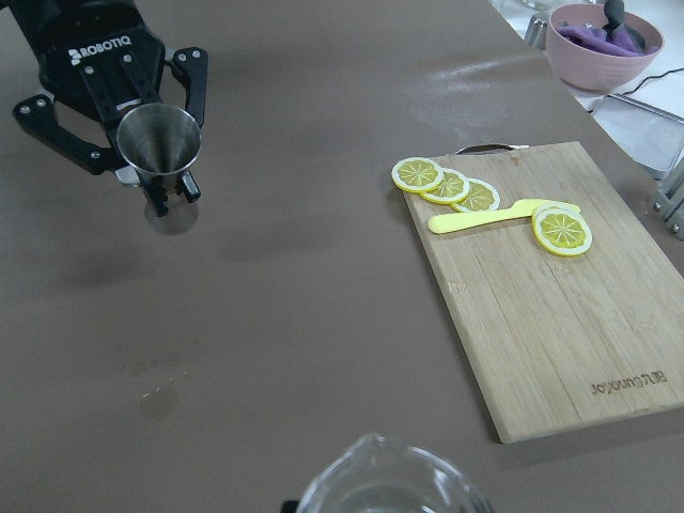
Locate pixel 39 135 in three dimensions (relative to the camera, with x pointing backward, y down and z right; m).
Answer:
(-0.318, -0.077, -0.197)

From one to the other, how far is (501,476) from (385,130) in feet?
1.413

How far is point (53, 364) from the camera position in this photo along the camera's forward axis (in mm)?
424

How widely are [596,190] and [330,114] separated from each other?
341mm

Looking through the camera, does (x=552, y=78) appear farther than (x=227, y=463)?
Yes

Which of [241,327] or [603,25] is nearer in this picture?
[241,327]

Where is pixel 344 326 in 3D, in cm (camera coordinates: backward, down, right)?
(-45.8, 6.6, 0.1)

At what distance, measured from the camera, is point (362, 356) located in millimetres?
440

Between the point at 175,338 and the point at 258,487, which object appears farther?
the point at 175,338

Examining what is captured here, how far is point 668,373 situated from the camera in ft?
1.380

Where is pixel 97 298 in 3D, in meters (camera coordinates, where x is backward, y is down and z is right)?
(-0.468, 0.041, -0.233)

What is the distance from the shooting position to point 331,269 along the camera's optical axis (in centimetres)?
49.9

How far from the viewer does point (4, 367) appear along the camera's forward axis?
0.421m

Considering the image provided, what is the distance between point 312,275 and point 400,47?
1.526ft

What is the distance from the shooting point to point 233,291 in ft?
1.571

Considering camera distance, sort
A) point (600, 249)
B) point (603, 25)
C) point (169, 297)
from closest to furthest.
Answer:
1. point (169, 297)
2. point (600, 249)
3. point (603, 25)

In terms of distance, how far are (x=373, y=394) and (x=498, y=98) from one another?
1.583 ft

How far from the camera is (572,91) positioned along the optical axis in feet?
2.879

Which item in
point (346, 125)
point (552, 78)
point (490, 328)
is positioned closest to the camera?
point (490, 328)

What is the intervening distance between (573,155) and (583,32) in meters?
0.375

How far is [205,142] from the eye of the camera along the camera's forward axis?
617 mm

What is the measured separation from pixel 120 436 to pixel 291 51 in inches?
23.45

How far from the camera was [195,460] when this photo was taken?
380 millimetres
